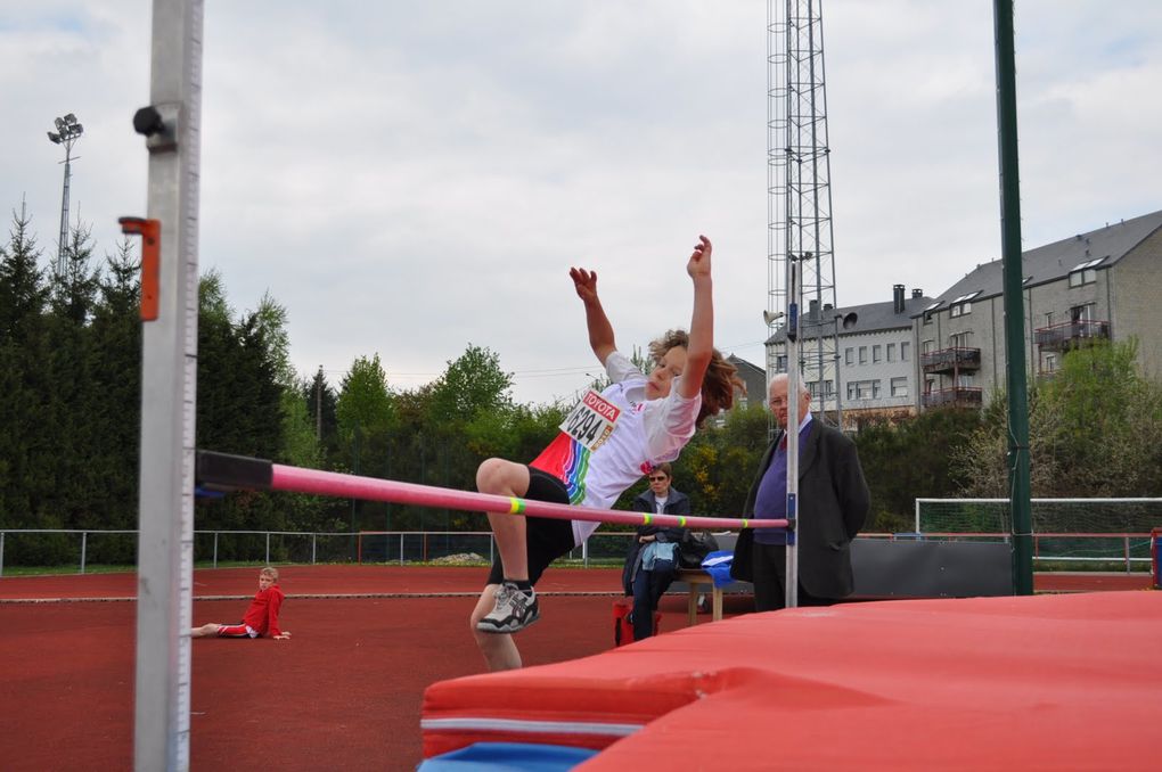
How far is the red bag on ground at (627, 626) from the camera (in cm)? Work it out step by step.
Edge pixels: (612, 619), (661, 619)
Real size ≈ 31.3 cm
Size in the image = 661 − 612 = 49 px
Focal length ≈ 1140 px
Depth = focal length × real size / size in the image = 1140 × 31.3 / 49 = 728.2 cm
